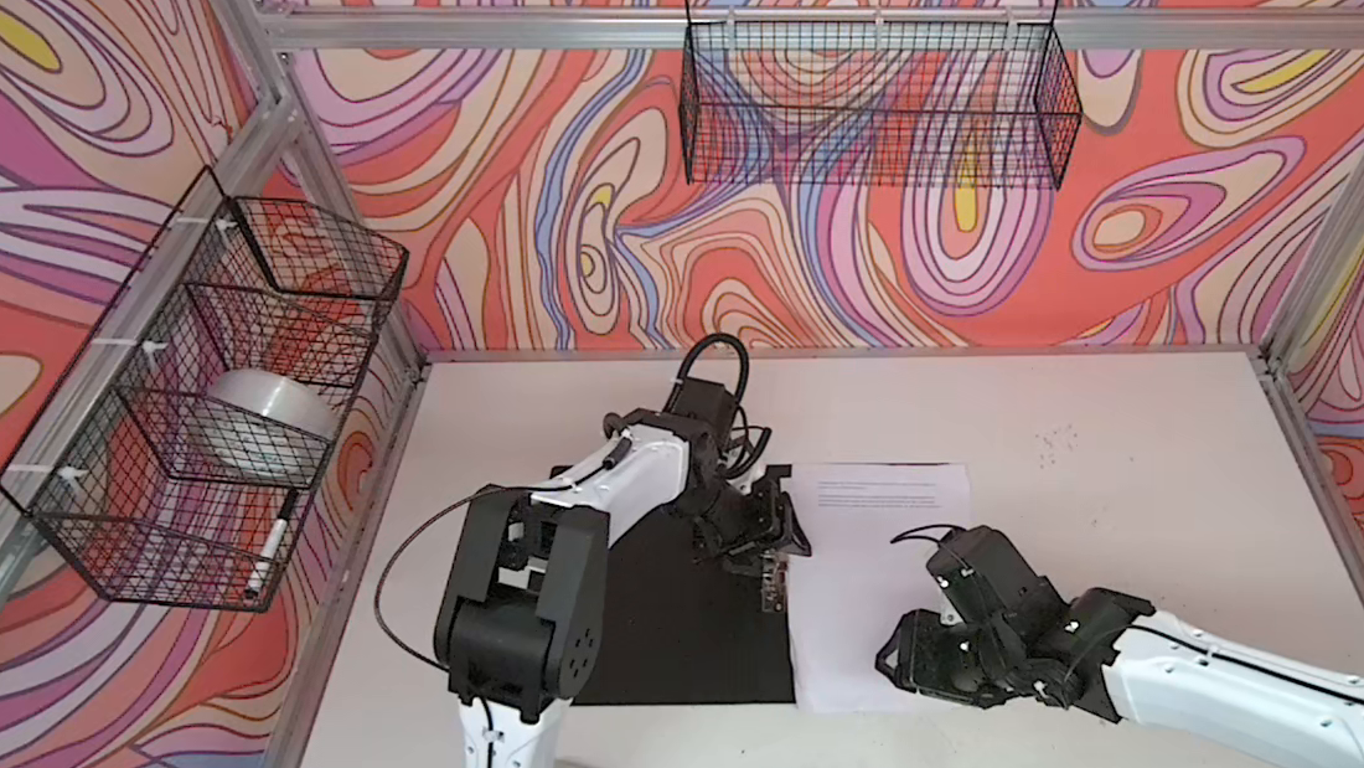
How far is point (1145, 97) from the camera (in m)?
1.013
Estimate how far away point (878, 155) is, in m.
1.070
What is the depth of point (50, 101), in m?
0.678
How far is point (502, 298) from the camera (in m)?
1.202
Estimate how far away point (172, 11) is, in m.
0.819
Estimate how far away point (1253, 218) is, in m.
1.135
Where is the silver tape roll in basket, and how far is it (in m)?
(274, 397), 0.758 m
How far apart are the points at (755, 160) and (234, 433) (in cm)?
61.1
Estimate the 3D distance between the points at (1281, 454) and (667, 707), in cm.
80.5
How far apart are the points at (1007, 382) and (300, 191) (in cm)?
88.5
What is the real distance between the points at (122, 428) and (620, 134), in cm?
57.1
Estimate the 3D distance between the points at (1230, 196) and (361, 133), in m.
1.022
